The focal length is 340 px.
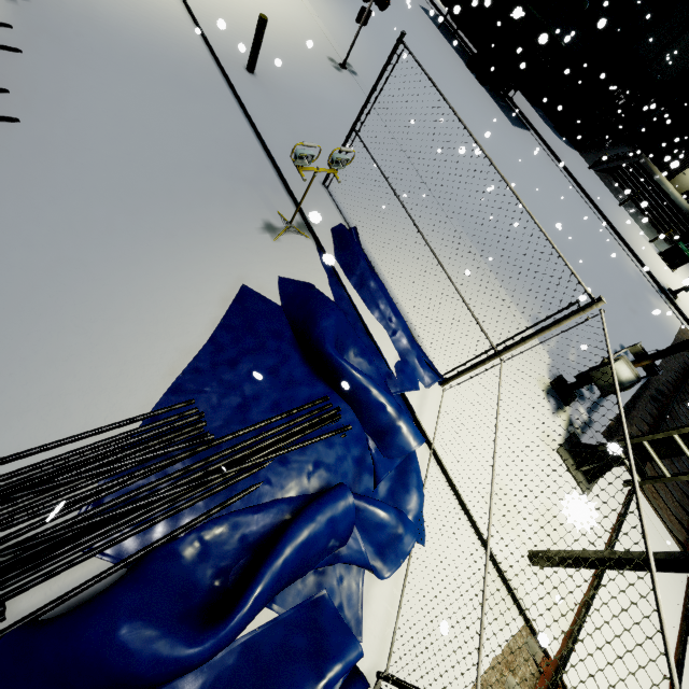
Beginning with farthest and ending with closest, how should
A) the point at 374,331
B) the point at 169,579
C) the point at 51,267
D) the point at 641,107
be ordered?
the point at 641,107 → the point at 374,331 → the point at 51,267 → the point at 169,579

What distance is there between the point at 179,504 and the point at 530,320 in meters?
10.1

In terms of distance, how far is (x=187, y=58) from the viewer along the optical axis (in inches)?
311

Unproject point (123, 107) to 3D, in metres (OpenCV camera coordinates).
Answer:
(-4.06, -4.35, 6.32)

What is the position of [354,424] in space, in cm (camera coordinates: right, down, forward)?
(16, 127, 547)

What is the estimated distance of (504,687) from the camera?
4.79m

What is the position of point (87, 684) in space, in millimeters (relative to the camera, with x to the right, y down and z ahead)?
(-2092, 2767, 2807)

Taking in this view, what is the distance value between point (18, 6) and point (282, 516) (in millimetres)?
9861

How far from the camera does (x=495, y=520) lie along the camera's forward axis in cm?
593

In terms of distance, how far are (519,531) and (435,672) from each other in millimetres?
2647

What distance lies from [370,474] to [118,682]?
3.44 metres

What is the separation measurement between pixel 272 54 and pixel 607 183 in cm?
2576

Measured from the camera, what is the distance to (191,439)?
14.1 feet

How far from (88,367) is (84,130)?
4.26 m

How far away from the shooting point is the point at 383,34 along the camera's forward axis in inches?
631

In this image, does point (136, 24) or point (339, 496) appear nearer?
point (339, 496)

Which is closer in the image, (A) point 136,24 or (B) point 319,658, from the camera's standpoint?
(B) point 319,658

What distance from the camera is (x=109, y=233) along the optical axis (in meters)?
5.08

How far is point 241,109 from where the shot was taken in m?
8.00

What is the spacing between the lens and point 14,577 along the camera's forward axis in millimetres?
3029

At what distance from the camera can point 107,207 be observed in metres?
5.25

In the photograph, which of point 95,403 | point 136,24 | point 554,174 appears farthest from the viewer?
point 554,174

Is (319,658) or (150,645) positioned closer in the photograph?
(150,645)
